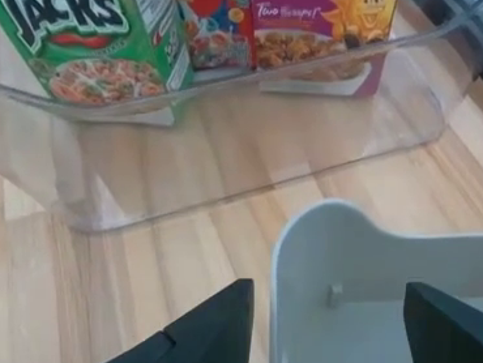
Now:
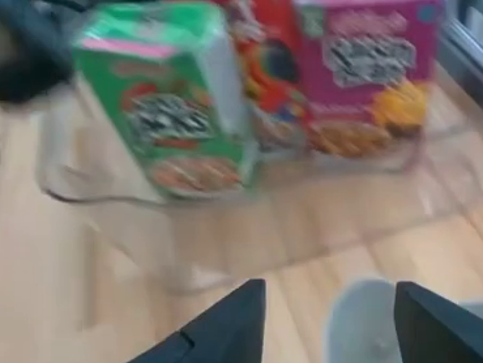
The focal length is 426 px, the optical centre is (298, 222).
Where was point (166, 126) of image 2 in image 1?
[64, 13]
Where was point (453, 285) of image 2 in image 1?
[413, 224]
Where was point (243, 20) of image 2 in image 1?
out of view
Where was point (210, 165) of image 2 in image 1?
[128, 74]
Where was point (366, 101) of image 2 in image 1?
[324, 5]
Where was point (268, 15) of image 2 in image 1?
out of view
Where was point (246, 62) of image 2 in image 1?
out of view
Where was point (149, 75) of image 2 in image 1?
out of view
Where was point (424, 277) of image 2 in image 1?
[382, 215]
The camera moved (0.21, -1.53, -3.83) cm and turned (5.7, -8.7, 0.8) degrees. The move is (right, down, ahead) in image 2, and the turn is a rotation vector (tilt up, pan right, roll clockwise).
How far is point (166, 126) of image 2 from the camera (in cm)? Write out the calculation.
Match in image 1: (64, 13)
Lens distortion: small
With the camera's turn undone = (64, 13) rotated by (-5.7, 8.7, -0.8) degrees = (147, 77)
Shift in y = 77 − 126 = -49 px
Pixels from centre = 77 − 222 = -145 px
Depth = (focal length × move down − pixels from centre × move ahead) / shift = (426 × (-1.53) − (-145) × (-3.83)) / (-49) = (-651.78 − 555.35) / (-49) = -1207.13 / (-49) = 24.6 cm
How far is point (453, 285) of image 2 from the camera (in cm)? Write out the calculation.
Match in image 1: (413, 224)
Lens distortion: small
With the camera's turn undone = (413, 224) rotated by (-5.7, 8.7, -0.8) degrees = (487, 266)
Shift in x = 487 − 453 = 34 px
Pixels from centre = 487 − 298 = 189 px
Depth = (focal length × move right − pixels from centre × move ahead) / shift = (426 × 0.21 − 189 × (-3.83)) / 34 = (89.46 − (-723.87)) / 34 = 813.33 / 34 = 23.9 cm
